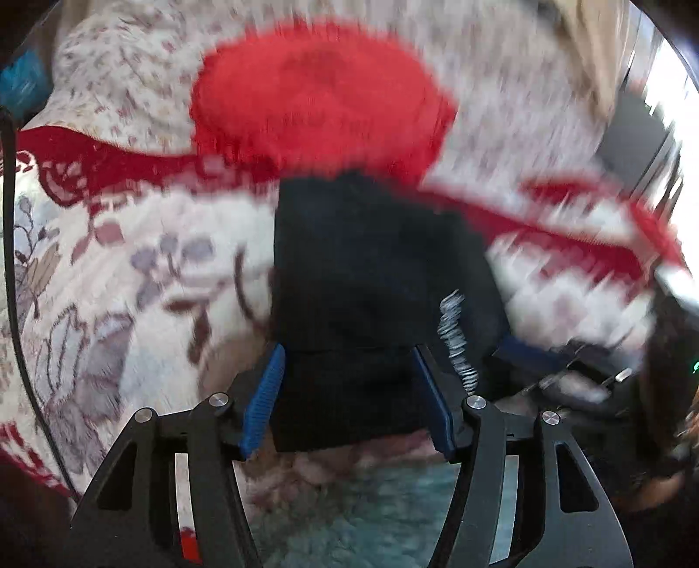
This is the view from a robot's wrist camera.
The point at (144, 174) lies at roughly 25 cm from the camera.
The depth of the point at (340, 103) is 28 cm.
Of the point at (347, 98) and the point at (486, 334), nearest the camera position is the point at (486, 334).
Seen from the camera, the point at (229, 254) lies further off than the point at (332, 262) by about 4 cm.
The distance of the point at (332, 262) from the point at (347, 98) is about 26 cm.
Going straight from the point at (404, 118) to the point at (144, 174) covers 36 cm.
